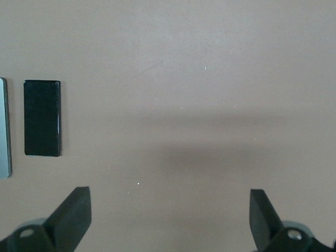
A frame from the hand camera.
Judging by the image, how wide do you think the black phone at pixel (x=43, y=117) is? In cm, please.
The black phone at pixel (x=43, y=117) is approximately 7.6cm in width.
What's the end-to-end length of the black phone at pixel (x=43, y=117)? In cm, please.
In real life, the black phone at pixel (x=43, y=117) is about 15.5cm long.
